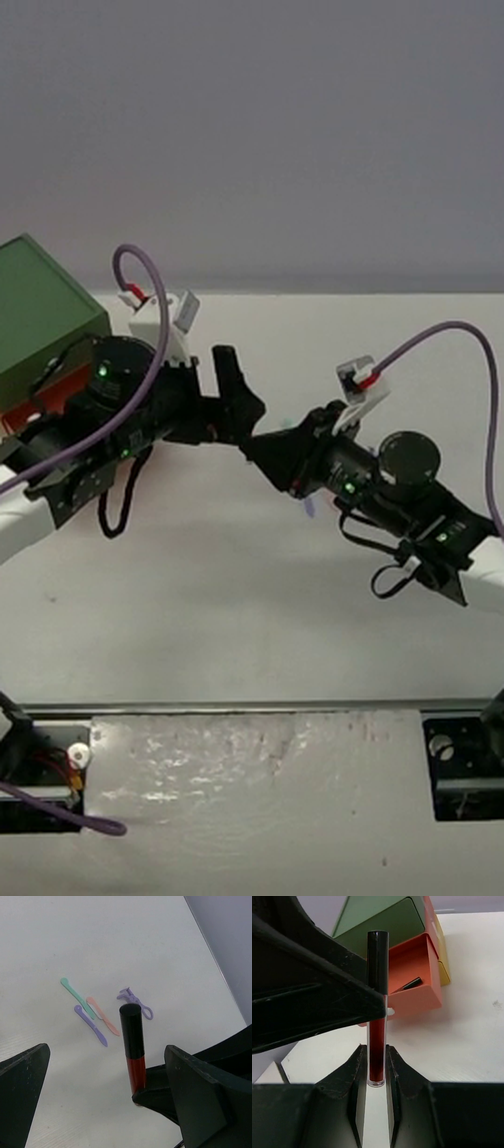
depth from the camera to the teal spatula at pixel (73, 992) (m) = 0.417
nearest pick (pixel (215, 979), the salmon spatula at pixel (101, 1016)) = salmon spatula at pixel (101, 1016)
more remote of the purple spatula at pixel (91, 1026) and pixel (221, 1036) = pixel (221, 1036)
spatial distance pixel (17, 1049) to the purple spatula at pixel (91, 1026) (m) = 0.144
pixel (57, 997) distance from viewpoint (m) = 0.403
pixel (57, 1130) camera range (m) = 0.345
